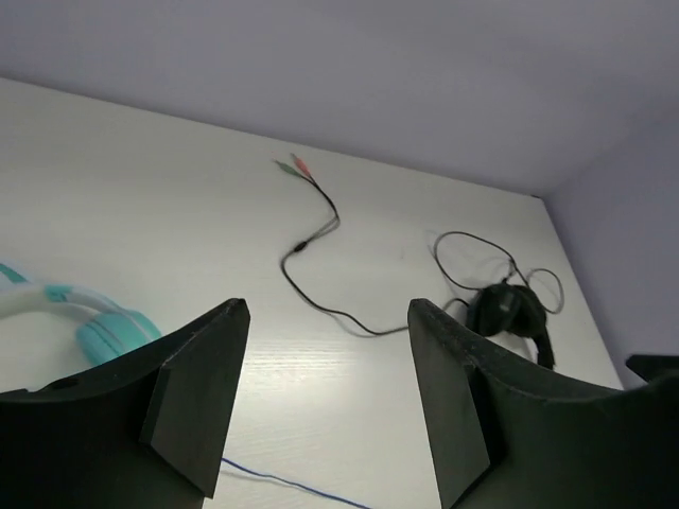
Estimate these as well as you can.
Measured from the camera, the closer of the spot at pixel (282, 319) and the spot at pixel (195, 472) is the spot at pixel (195, 472).
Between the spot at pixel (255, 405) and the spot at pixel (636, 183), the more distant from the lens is the spot at pixel (636, 183).
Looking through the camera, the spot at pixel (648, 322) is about 758 millimeters away.
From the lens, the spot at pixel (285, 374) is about 481 millimeters away.
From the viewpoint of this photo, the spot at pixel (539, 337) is 665 millimeters away.
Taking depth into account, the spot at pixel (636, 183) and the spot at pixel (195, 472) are 935 millimeters apart.
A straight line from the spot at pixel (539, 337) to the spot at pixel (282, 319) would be 423 millimeters long.
